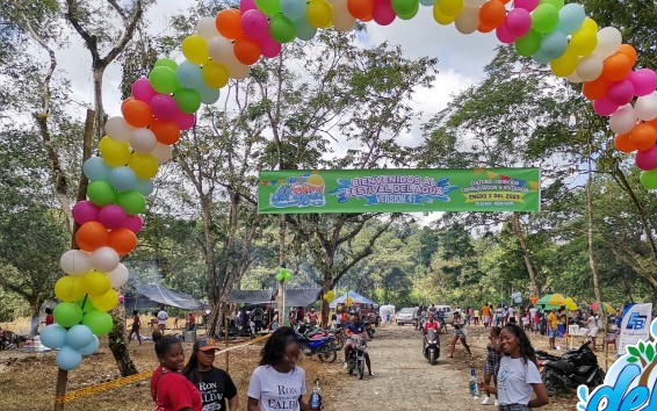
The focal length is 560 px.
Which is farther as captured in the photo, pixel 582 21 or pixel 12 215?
pixel 12 215

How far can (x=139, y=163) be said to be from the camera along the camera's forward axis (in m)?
5.87

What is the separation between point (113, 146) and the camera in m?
5.73

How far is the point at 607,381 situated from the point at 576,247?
80.3ft

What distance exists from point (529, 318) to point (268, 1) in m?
27.9

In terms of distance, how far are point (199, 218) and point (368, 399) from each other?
1752cm

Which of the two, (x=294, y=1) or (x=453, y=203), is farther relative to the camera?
(x=453, y=203)

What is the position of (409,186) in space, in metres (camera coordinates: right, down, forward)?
(1.54, -0.36, 10.51)

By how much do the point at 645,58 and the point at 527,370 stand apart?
25.9 feet

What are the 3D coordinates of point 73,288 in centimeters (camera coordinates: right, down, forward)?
(-241, 80, 553)

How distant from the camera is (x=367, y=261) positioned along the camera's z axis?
66.7m

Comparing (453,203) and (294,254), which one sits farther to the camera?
(294,254)

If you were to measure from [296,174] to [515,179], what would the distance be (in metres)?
4.26

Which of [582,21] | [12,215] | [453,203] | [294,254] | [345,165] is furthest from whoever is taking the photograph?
[294,254]

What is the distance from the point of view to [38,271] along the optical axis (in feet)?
73.4

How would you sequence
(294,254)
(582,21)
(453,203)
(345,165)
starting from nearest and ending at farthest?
(582,21) → (453,203) → (345,165) → (294,254)

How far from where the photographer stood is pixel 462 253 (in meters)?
37.1

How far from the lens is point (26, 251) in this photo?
20.0 meters

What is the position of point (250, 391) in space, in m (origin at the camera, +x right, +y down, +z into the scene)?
(-0.57, 1.37, 4.12)

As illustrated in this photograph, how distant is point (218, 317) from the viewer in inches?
806

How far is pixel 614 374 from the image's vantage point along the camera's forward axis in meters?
4.56

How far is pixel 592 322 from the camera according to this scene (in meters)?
20.0

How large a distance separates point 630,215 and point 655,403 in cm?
2174
